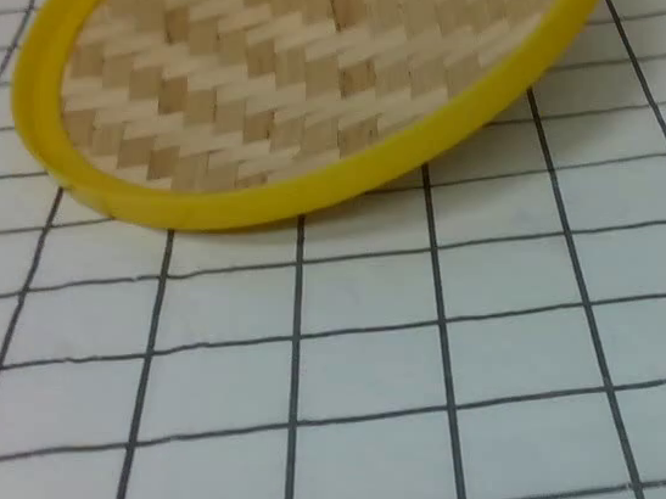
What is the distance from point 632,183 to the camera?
15.56 inches

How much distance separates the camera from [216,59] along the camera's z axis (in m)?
0.469

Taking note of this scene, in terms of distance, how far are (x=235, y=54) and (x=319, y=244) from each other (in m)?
0.115

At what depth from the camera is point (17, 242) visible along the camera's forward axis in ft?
1.371

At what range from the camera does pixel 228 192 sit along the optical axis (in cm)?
39.1

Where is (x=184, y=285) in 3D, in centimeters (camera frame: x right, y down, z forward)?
(-5.0, 1.3, 38.4)

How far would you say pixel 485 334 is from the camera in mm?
342

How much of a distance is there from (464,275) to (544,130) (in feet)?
0.310

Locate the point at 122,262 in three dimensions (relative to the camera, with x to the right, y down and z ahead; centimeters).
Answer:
(-7.3, 0.5, 39.9)

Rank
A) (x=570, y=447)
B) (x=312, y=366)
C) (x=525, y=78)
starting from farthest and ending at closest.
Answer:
1. (x=525, y=78)
2. (x=312, y=366)
3. (x=570, y=447)

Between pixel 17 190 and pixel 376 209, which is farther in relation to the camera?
pixel 17 190

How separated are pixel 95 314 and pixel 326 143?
10.1 centimetres

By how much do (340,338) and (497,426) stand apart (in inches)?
2.54

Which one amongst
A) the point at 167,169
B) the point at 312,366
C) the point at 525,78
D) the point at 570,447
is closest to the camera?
the point at 570,447

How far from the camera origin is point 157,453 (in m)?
0.321

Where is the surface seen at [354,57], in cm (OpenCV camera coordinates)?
(0.9, -7.7, 44.9)

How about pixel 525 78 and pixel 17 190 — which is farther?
pixel 17 190

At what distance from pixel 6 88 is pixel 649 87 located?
0.927ft

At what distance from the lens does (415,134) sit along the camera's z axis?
373 millimetres

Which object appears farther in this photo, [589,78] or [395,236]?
[589,78]

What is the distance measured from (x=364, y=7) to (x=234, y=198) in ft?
0.418

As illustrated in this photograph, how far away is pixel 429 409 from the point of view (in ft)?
1.047

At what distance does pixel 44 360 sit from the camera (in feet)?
1.189
